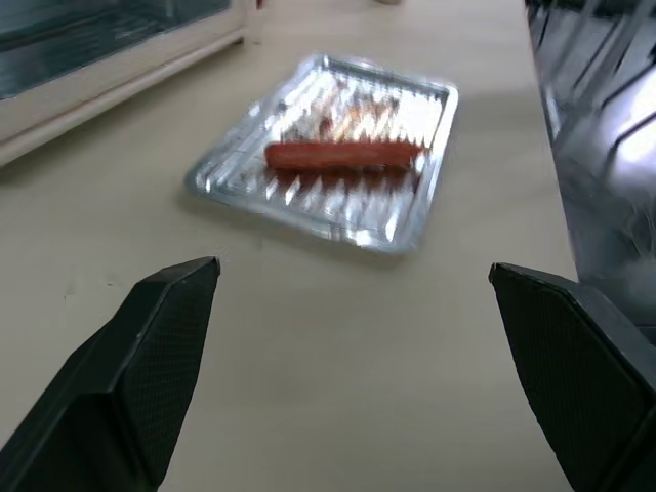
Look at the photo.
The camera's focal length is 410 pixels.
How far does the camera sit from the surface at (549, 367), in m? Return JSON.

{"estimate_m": 0.074}

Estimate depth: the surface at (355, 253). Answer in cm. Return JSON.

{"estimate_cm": 21.9}

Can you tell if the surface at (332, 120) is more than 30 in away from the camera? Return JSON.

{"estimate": false}

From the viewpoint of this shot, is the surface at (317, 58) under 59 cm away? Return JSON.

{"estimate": true}

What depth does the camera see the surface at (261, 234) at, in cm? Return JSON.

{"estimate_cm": 22.5}

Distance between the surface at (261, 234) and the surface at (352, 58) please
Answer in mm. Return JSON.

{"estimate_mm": 254}

